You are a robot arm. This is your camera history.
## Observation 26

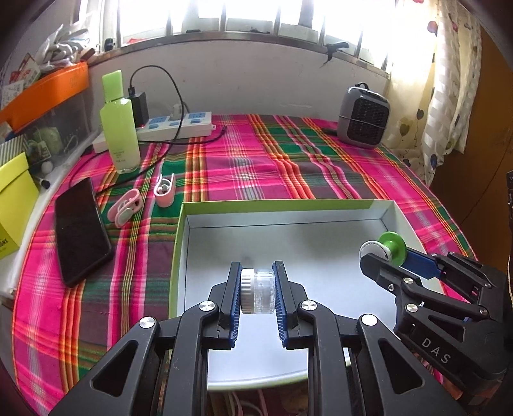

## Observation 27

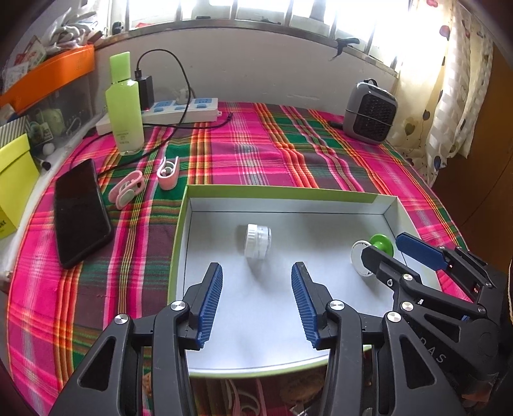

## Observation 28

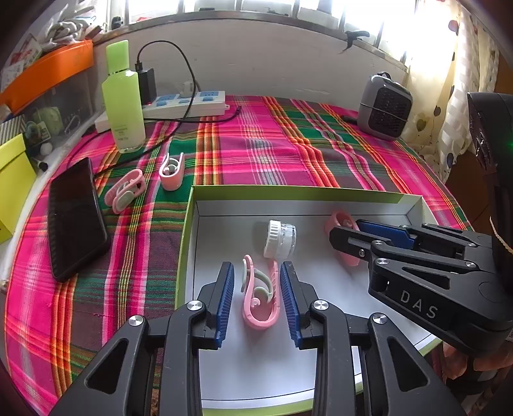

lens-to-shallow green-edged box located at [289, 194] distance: 15.3 centimeters
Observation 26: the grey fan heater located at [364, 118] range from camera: 33.1 centimeters
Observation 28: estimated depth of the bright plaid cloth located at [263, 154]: 23.3 centimeters
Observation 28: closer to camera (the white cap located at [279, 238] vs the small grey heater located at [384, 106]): The white cap
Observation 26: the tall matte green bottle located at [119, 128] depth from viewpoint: 20.0 centimeters
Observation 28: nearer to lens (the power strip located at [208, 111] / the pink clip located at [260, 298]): The pink clip
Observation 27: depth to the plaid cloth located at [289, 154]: 27.0 centimeters
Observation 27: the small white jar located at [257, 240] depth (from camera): 15.1 centimeters
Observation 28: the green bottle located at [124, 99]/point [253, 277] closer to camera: Point [253, 277]
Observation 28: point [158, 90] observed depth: 37.9 centimeters
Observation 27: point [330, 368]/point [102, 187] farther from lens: Point [102, 187]
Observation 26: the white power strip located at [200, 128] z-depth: 32.2 centimeters
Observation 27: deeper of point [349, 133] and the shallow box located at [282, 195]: Point [349, 133]
